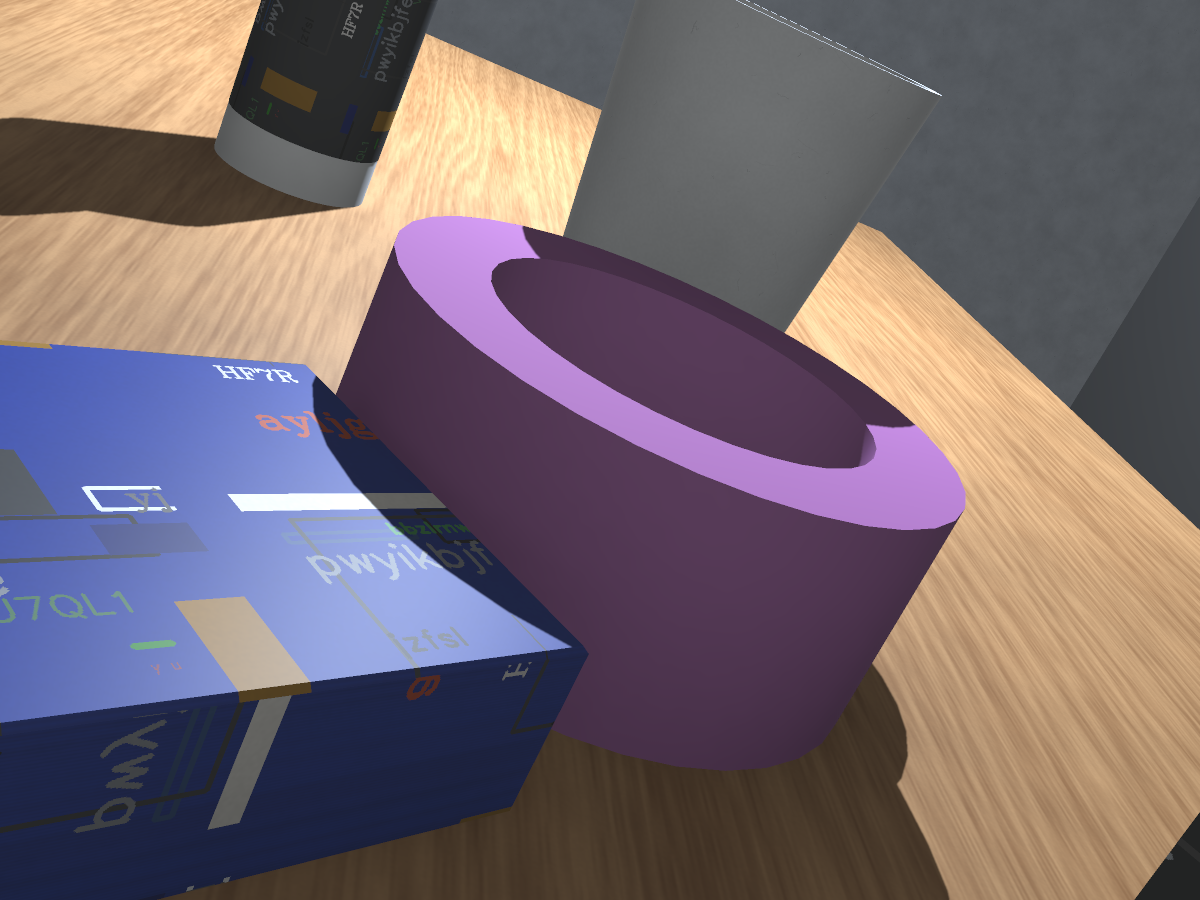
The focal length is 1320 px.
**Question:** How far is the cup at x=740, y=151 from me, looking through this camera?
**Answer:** ~29.3 centimetres

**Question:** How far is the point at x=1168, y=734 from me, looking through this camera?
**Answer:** ~30.9 centimetres

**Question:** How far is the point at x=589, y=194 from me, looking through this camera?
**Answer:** ~31.9 centimetres

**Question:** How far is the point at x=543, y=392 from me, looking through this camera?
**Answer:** ~18.9 centimetres

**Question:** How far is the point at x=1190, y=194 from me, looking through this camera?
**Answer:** ~275.9 centimetres

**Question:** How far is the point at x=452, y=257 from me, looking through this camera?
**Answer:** ~23.1 centimetres

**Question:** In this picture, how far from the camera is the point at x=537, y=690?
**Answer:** ~16.8 centimetres

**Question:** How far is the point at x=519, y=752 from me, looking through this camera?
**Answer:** ~17.3 centimetres

